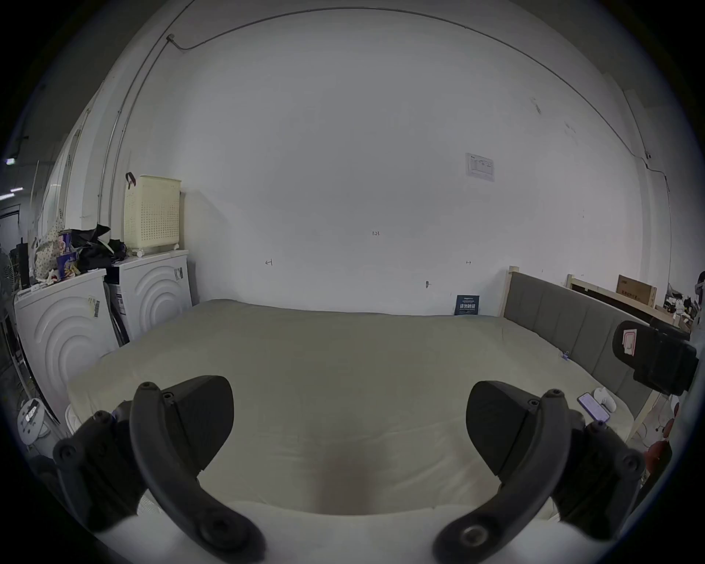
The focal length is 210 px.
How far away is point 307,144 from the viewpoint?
1061mm

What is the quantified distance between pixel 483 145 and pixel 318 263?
53.49 inches

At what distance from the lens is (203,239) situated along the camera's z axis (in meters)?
1.200

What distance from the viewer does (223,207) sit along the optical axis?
1149mm

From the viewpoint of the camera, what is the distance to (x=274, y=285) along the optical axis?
4.104ft

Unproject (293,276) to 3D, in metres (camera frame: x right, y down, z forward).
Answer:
(-0.360, -0.040, 1.236)

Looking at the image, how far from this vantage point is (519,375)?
0.570 m

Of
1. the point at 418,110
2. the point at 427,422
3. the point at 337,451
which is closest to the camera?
the point at 337,451

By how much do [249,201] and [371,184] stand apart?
75.2cm

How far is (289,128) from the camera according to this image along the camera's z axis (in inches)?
40.62

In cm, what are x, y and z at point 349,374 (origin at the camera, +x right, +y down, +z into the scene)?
(-1.1, 30.4, 65.1)

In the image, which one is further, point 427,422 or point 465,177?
point 465,177

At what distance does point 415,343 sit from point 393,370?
23.4cm

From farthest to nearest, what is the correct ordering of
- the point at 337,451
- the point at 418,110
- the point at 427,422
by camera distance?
the point at 418,110 > the point at 427,422 > the point at 337,451

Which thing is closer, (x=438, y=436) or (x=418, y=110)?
(x=438, y=436)

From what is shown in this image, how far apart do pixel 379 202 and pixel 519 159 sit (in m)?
1.145

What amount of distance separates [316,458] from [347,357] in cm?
42.9

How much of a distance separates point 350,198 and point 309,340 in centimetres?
79.9

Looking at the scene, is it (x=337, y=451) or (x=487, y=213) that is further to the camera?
(x=487, y=213)

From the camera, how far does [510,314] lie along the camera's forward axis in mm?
1078

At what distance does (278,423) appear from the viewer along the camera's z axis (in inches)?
16.48

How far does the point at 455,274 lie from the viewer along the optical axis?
48.13 inches

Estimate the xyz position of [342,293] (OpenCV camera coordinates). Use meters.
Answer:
(-0.067, 0.064, 1.248)
